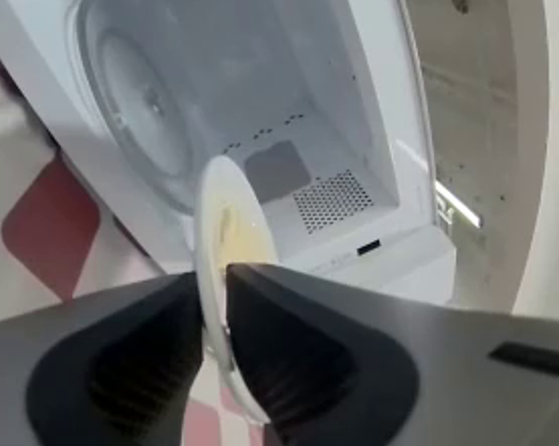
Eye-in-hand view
(1) How far does the camera sit from the surface at (281, 239), in cm? Return JSON.
Solution: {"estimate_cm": 29}
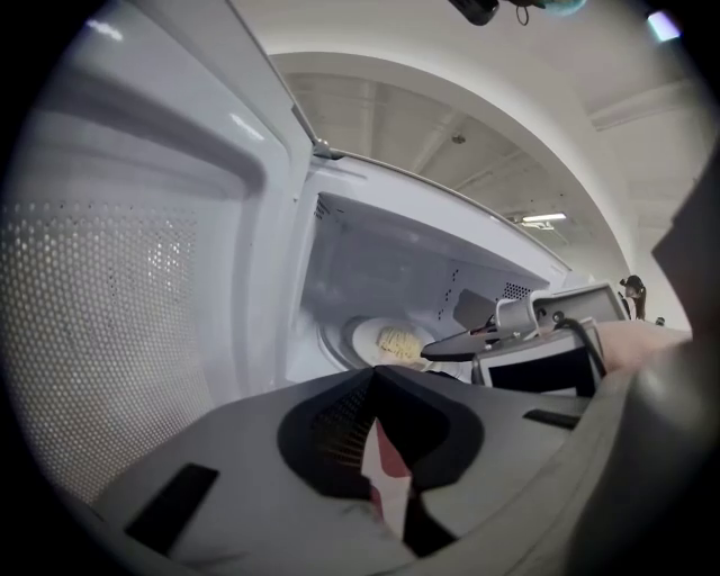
(2) How far does the camera sit from the surface at (467, 281), in cm? Return JSON.
Solution: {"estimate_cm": 32}
